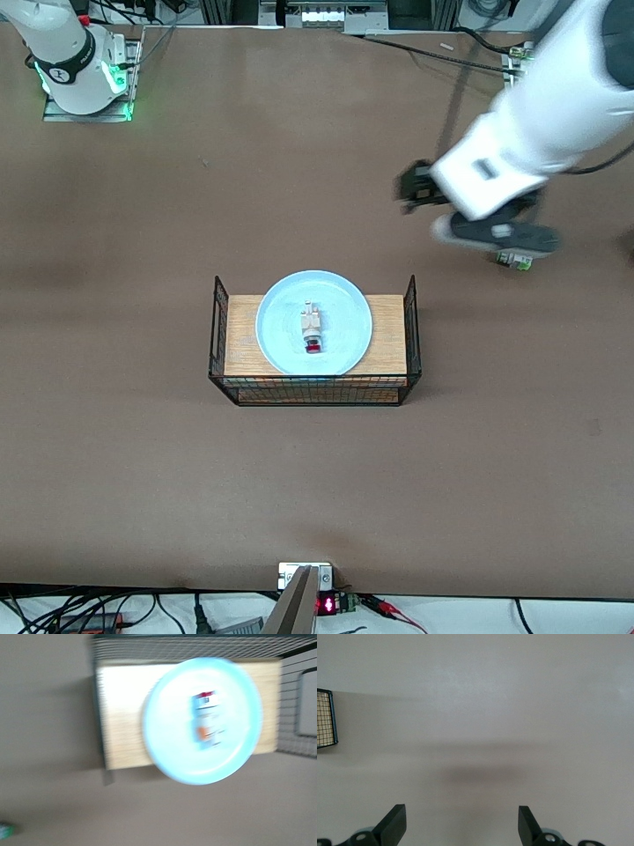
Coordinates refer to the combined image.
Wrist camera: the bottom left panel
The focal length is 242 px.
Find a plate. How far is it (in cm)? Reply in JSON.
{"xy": [167, 741], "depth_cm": 36.0}
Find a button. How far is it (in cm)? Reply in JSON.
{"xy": [207, 721], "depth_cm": 35.4}
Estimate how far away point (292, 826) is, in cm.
67.4
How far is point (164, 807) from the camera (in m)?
0.574
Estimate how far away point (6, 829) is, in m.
0.487
